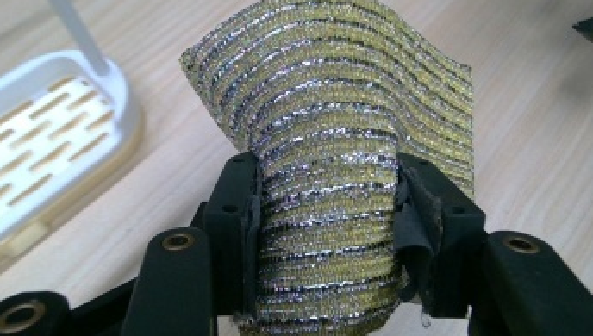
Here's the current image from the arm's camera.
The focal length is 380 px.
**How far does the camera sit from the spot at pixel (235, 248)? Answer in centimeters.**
7.5

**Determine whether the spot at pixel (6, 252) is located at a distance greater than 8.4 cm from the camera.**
yep

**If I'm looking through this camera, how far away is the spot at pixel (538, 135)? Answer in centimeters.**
22.0

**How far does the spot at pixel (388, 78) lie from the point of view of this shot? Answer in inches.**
3.9

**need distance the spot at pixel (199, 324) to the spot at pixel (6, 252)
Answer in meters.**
0.168

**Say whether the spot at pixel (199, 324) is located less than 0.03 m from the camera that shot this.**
nope

